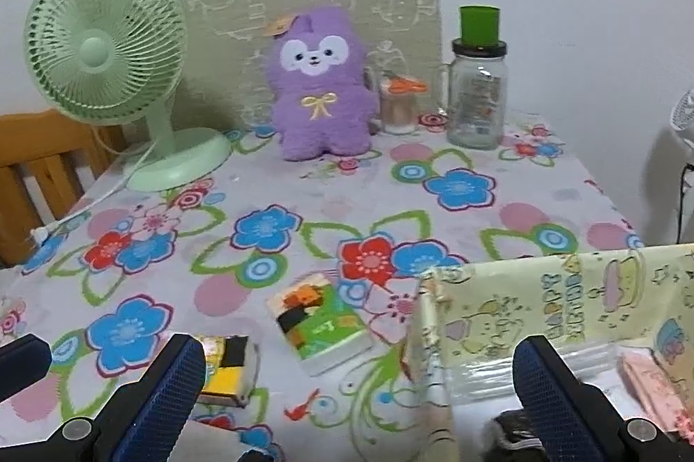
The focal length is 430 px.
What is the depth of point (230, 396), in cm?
25.9
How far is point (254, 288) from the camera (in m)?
0.371
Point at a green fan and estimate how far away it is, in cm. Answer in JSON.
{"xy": [103, 31], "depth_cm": 37.5}
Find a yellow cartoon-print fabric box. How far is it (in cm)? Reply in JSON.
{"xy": [665, 301], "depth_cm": 23.8}
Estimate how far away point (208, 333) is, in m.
0.331
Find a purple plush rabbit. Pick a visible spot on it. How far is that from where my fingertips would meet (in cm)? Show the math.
Where the fingertips would meet: at (361, 342), depth ≈ 12.9 cm
Purple plush rabbit: at (324, 106), depth ≈ 53.5 cm
Ahead = object depth − fingertip depth = 53.5 − 12.9 = 40.6 cm
Right of the fingertips ≈ -4.3 cm
Down from the fingertips ≈ -18.7 cm
Straight-line distance = √(ahead² + right² + down²) = √(40.6² + (-4.3)² + (-18.7)²) = 44.9 cm
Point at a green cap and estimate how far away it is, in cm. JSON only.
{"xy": [479, 18], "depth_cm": 46.7}
